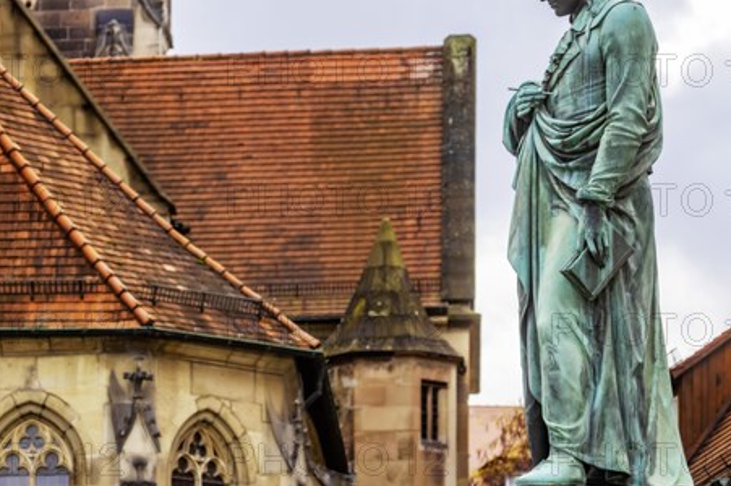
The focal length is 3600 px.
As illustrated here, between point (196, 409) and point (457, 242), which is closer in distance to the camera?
point (196, 409)

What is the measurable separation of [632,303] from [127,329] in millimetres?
22870

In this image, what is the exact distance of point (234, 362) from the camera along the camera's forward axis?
3998 centimetres

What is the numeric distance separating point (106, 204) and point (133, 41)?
19.7 m

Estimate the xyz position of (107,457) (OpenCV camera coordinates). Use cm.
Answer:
(-274, 228, 3823)

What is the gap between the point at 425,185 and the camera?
168 feet

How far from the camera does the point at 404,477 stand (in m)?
47.1

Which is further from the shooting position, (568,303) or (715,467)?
(715,467)

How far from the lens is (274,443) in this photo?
133 ft

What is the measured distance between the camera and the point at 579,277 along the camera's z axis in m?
15.5

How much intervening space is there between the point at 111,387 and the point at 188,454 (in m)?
1.61

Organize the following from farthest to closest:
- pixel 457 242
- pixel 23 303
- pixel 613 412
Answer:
pixel 457 242 > pixel 23 303 > pixel 613 412

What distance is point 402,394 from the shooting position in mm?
46966

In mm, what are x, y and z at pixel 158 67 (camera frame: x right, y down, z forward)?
(-3188, -2702, 55270)

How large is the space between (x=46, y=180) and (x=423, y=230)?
441 inches

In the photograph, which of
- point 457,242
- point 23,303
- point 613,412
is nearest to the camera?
point 613,412

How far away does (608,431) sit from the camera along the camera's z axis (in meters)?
15.4

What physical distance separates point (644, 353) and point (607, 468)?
0.59 m

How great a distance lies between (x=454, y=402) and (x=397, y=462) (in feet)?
3.85

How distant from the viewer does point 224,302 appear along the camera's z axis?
131 ft

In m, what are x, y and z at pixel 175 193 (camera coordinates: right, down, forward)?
(-2.74, -0.71, 51.92)

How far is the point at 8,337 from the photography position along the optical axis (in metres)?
38.3
